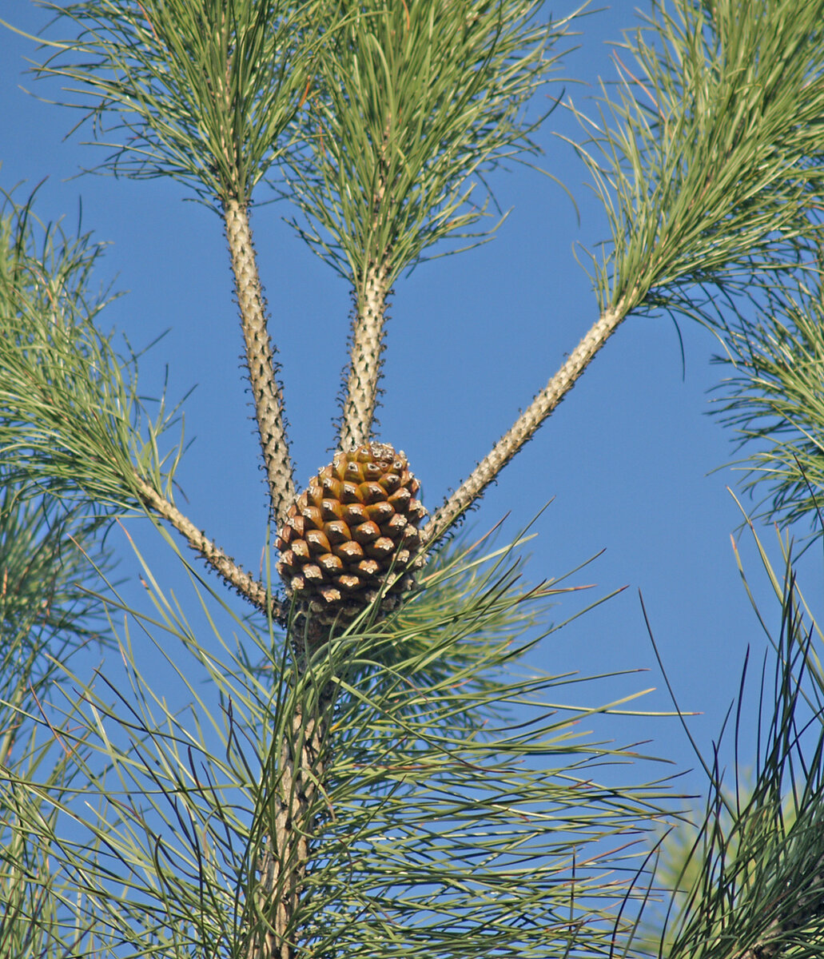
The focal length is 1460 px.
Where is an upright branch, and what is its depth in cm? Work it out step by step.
Location: (260, 360)
Endpoints: (231, 198), (283, 521)
Size in pixels = sqrt((283 - 231)^2 + (521 - 198)^2) = 327 px
Actual size ≈ 20.8 cm
Distance = focal length * actual size / size in pixels = 1460 * 20.8 / 327 = 92.9 cm
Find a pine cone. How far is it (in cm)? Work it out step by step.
Location: (353, 535)
Endpoints: (315, 622), (392, 447)
Size in pixels = sqrt((392 - 315)^2 + (622 - 447)^2) = 191 px
Actual size ≈ 10.6 cm
Distance = focal length * actual size / size in pixels = 1460 * 10.6 / 191 = 81.0 cm
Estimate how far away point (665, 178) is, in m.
1.06
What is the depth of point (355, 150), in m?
1.03
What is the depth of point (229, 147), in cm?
98.8
